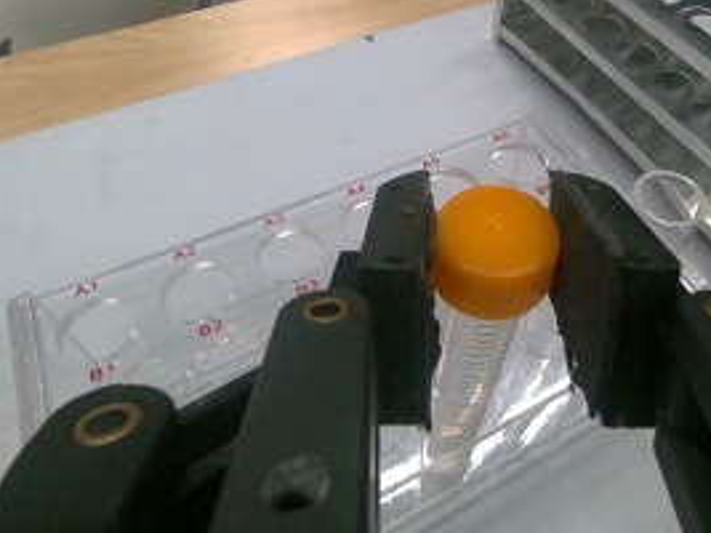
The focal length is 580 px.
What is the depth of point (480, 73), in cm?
30.9
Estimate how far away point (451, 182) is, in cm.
16.9
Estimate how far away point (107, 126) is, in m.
0.274
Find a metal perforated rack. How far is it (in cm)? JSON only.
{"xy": [696, 30], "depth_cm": 21.7}
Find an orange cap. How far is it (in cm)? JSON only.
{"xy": [496, 230], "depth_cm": 8.3}
